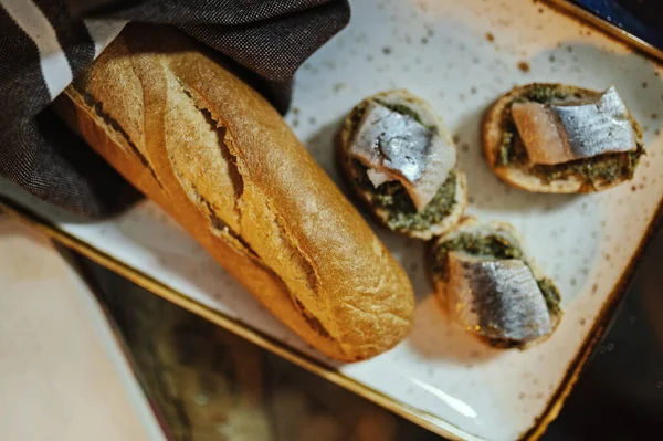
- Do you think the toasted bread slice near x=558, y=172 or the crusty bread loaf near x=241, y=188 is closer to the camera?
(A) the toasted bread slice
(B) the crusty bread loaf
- B
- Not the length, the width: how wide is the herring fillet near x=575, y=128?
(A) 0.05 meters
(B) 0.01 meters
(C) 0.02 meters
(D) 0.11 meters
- C
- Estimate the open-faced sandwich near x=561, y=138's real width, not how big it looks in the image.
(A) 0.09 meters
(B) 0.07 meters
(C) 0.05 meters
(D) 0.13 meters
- C
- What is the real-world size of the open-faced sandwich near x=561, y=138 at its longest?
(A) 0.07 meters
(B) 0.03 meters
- A
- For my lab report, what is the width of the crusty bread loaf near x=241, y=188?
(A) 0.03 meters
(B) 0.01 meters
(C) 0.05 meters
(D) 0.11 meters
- C
